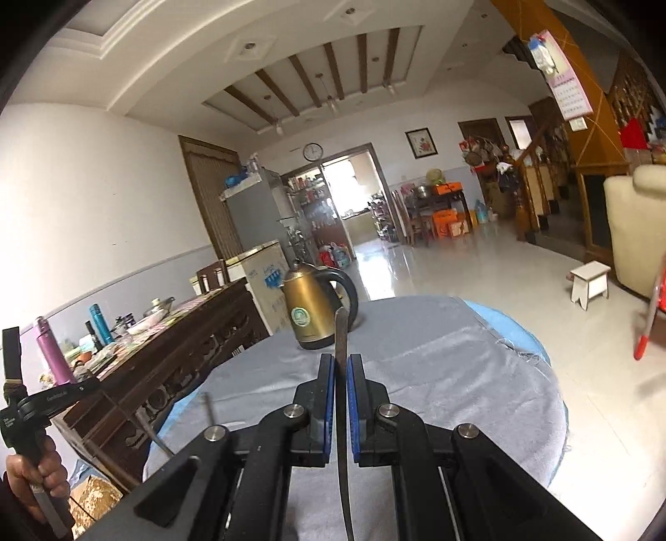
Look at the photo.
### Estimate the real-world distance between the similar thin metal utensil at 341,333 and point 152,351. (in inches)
27.0 inches

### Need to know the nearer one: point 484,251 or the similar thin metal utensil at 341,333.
the similar thin metal utensil at 341,333

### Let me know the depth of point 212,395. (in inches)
23.6 inches

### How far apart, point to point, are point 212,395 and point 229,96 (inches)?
125.7 inches

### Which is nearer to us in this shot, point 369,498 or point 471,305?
point 369,498

